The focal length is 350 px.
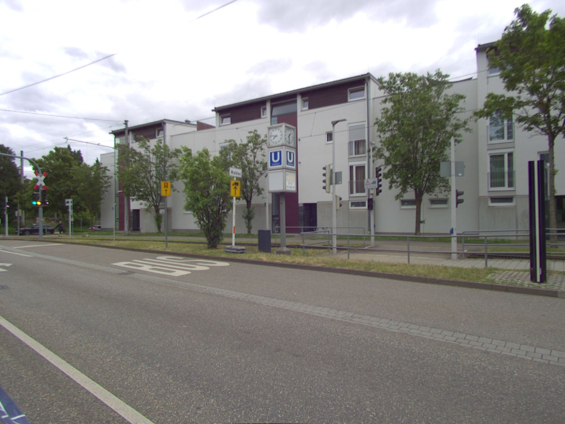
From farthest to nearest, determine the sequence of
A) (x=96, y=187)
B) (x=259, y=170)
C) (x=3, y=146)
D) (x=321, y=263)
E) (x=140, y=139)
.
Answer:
1. (x=3, y=146)
2. (x=96, y=187)
3. (x=140, y=139)
4. (x=259, y=170)
5. (x=321, y=263)

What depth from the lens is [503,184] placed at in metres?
20.8

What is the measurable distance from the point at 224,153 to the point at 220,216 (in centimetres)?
1462

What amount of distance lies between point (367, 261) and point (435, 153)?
10.8 m

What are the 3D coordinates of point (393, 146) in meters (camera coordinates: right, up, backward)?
(6.28, 3.62, -20.26)

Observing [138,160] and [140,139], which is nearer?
[140,139]

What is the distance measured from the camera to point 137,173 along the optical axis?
30804 millimetres

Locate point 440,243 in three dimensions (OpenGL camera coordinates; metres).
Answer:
(8.12, -1.59, -18.46)

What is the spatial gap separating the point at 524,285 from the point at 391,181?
14.3 metres

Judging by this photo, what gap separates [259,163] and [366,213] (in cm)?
960

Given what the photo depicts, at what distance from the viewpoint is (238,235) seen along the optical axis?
2865 centimetres

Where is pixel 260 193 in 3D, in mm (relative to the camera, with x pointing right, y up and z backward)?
(-1684, 1397, -26670)

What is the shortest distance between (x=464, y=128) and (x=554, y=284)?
1783 centimetres

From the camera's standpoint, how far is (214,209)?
43.6 feet

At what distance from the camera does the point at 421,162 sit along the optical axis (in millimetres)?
20223

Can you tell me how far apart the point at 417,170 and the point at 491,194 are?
5033 millimetres

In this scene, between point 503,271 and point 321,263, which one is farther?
point 321,263

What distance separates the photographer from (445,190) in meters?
20.2

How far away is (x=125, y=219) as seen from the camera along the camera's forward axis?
124 feet

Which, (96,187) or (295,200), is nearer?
(295,200)

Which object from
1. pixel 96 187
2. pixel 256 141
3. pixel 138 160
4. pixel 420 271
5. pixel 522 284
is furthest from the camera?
pixel 96 187

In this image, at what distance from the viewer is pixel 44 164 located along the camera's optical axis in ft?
132

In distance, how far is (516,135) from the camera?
67.0 feet
